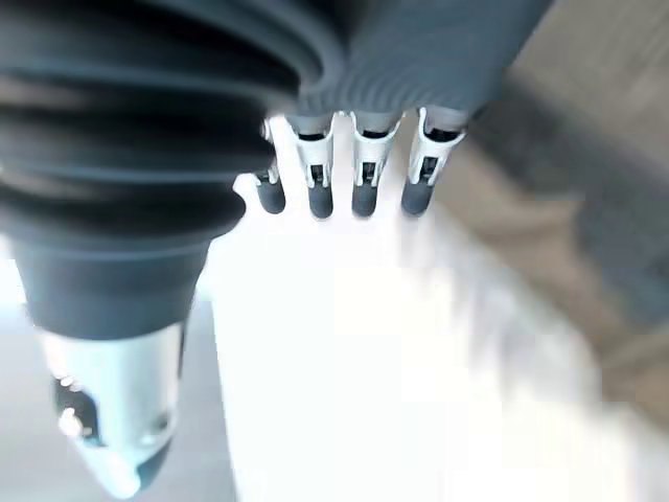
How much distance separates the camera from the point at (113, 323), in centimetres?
6.2 cm.
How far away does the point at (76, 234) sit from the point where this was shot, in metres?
0.051 m.
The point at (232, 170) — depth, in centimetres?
6.2 cm.
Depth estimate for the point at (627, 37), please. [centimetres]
57.3 cm.
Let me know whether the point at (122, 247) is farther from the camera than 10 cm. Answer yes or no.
No.
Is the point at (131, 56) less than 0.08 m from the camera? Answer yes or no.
Yes.
